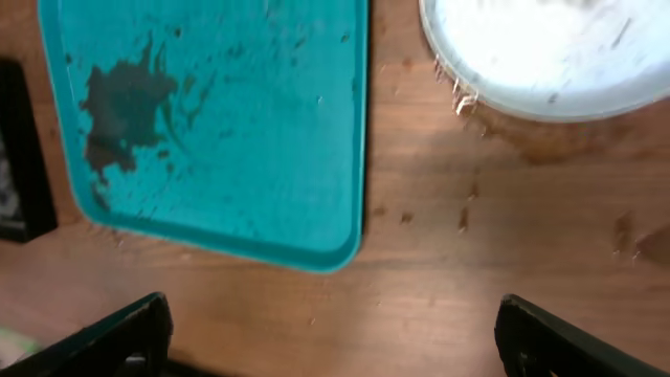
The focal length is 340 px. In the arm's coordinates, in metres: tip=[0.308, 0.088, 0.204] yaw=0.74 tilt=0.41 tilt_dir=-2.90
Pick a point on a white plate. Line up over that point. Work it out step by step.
White plate: pixel (561, 61)
Going straight down, the gripper lands at: (423, 175)
Offset right in the picture ~ 0.085 m
Offset up in the picture ~ 0.086 m
Picture right, in the arm's axes = (cos(yaw), sin(yaw)) = (cos(0.74), sin(0.74)) = (0.738, 0.674)
Picture up, in the arm's axes = (-sin(yaw), cos(yaw)) = (-0.674, 0.738)
Move = offset right * picture right + offset up * picture up = 0.085 * (0.738, 0.674) + 0.086 * (-0.674, 0.738) = (0.005, 0.121) m
New position = tip + move = (0.308, 0.088) + (0.005, 0.121) = (0.313, 0.209) m
Length of the move = sqrt(0.005**2 + 0.121**2) = 0.121 m
Already lined up (within 0.02 m)? 0.121 >= 0.02, so no
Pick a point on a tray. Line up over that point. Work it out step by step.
Tray: pixel (210, 88)
Going straight down, the gripper lands at: (423, 175)
Offset right in the picture ~ -0.214 m
Offset up in the picture ~ 0.072 m
Picture right, in the arm's axes = (cos(yaw), sin(yaw)) = (cos(0.74), sin(0.74)) = (0.738, 0.674)
Picture up, in the arm's axes = (-sin(yaw), cos(yaw)) = (-0.674, 0.738)
Move = offset right * picture right + offset up * picture up = -0.214 * (0.738, 0.674) + 0.072 * (-0.674, 0.738) = (-0.206, -0.091) m
New position = tip + move = (0.308, 0.088) + (-0.206, -0.091) = (0.102, -0.003) m
Length of the move = sqrt((-0.206)**2 + (-0.091)**2) = 0.225 m
Already lined up (within 0.02 m)? 0.225 >= 0.02, so no
